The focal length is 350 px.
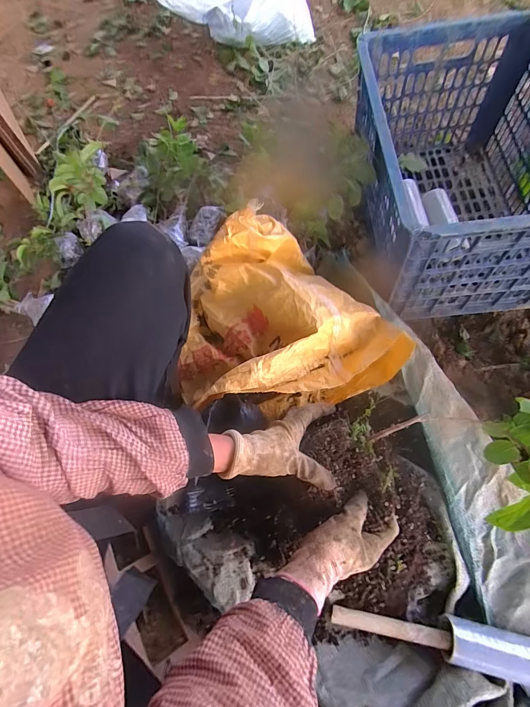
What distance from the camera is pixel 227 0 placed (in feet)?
3.71

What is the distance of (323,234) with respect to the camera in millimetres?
746

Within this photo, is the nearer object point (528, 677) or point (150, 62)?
point (528, 677)

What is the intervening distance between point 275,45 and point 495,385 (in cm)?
134.5

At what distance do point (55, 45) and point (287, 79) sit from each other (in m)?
0.93

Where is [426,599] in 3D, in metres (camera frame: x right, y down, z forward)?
(0.227, 0.346, 0.493)

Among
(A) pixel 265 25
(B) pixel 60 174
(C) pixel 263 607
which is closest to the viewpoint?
(C) pixel 263 607

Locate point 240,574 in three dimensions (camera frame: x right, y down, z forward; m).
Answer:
(-0.034, 0.304, 0.482)

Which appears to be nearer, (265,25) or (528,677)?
(528,677)

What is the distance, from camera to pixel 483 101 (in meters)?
0.75

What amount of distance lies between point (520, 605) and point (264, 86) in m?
1.49

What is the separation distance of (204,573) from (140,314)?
14.54 inches

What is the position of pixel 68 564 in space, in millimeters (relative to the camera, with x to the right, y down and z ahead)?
(-121, 130, 215)

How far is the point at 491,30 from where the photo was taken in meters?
0.64

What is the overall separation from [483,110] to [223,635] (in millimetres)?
1042

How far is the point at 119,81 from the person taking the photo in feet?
4.11

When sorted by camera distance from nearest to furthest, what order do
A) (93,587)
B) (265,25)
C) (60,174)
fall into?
(93,587), (60,174), (265,25)

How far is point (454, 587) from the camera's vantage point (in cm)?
48.0

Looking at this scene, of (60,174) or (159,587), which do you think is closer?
(159,587)

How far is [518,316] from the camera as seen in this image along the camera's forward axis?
0.69 meters

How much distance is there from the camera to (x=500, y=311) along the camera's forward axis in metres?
0.70

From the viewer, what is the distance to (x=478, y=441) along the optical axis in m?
0.52

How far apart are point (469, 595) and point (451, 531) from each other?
81mm
